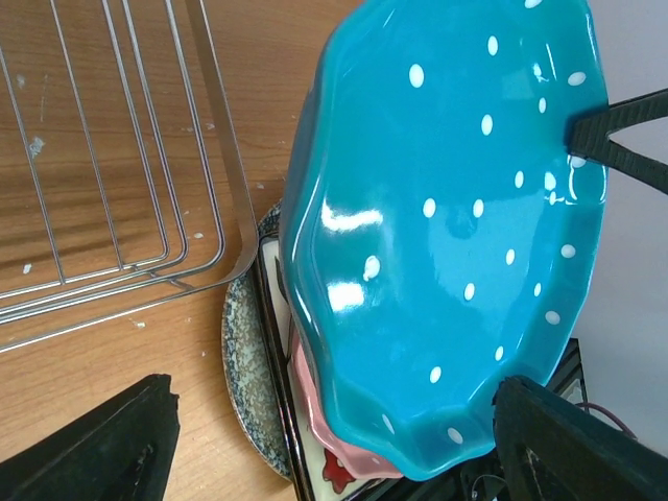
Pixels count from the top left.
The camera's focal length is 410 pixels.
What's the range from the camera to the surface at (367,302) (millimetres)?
Around 135 millimetres
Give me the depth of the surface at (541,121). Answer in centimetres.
Around 18.7 centimetres
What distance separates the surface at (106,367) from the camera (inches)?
Around 9.8 inches
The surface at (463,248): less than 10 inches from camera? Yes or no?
Yes
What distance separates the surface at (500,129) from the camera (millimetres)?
Around 167 millimetres
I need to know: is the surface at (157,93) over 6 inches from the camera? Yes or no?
Yes
